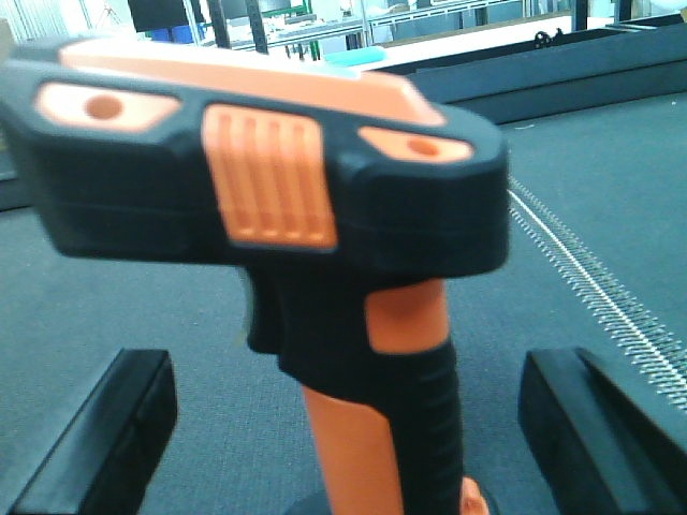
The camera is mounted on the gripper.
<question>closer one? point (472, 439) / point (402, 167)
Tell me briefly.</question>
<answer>Depth-wise, of point (472, 439) and point (402, 167), the nearer is point (402, 167).</answer>
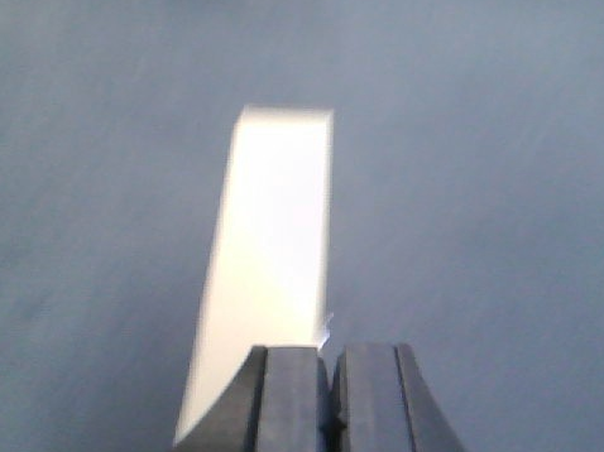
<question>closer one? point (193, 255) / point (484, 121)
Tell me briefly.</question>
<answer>Depth-wise, of point (193, 255) and point (484, 121), the nearer is point (193, 255).</answer>
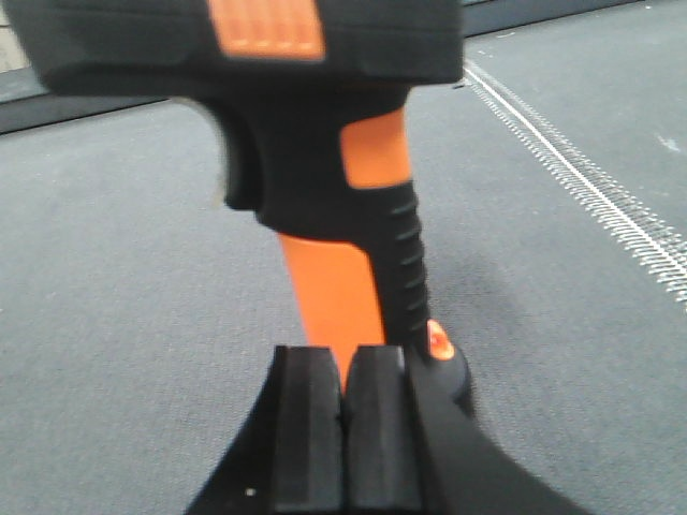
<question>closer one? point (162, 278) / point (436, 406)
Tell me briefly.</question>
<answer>Depth-wise, of point (162, 278) and point (436, 406), the nearer is point (436, 406).</answer>
